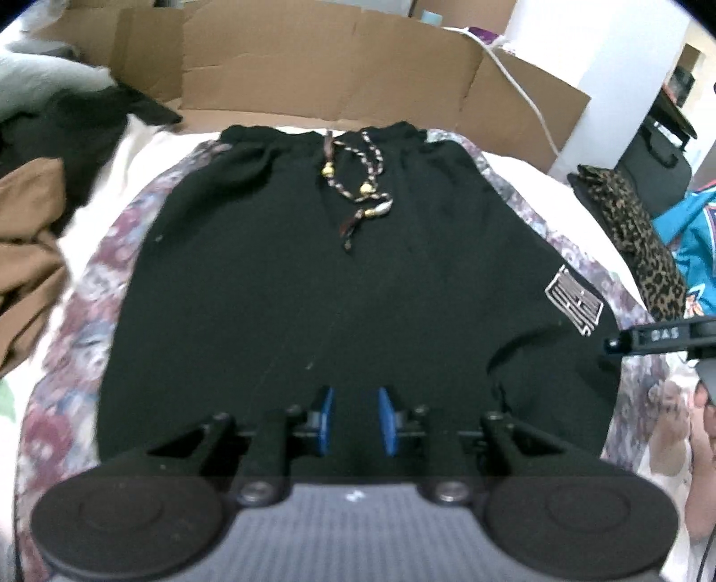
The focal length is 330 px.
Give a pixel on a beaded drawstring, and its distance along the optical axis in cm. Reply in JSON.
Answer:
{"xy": [359, 188], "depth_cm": 33.6}

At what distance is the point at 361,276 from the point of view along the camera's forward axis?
270mm

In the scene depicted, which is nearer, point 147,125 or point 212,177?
point 212,177

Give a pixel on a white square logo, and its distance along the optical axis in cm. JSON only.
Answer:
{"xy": [576, 305], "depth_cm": 31.7}

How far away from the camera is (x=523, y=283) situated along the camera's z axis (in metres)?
0.318

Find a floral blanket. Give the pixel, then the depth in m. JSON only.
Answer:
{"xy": [81, 313], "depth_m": 0.182}

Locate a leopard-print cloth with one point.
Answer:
[640, 246]

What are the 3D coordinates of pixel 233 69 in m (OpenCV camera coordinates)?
(-0.213, -0.412, 0.418)

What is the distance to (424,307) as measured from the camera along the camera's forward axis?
0.879ft

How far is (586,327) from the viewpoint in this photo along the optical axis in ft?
0.988

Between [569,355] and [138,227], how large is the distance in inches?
16.23

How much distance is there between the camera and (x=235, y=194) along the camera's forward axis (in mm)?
290

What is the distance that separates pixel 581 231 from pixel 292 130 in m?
0.482

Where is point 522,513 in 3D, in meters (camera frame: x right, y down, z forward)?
(0.030, 0.037, 0.046)

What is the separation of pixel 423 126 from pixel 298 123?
225 millimetres

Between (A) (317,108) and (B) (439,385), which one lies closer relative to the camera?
(B) (439,385)

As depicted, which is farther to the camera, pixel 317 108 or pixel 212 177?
pixel 317 108

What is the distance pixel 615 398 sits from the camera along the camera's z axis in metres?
0.250

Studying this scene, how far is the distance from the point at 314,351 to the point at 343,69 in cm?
48.1

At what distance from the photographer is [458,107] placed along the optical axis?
0.489 meters

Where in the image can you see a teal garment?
[692, 242]

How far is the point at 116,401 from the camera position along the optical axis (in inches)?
6.47

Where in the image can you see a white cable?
(527, 98)
